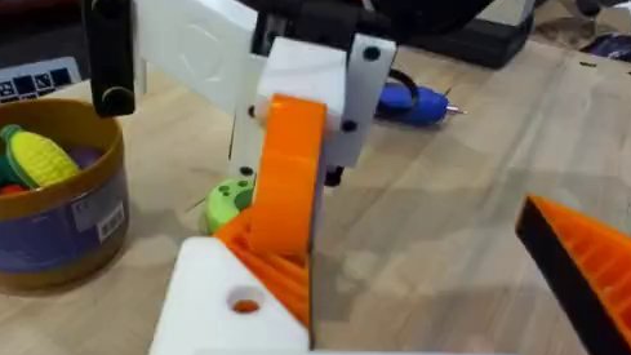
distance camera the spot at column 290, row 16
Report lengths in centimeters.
~21.6 centimeters
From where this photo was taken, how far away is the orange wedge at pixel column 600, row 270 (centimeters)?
~12.9 centimeters
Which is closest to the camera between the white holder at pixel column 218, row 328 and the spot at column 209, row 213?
the white holder at pixel column 218, row 328
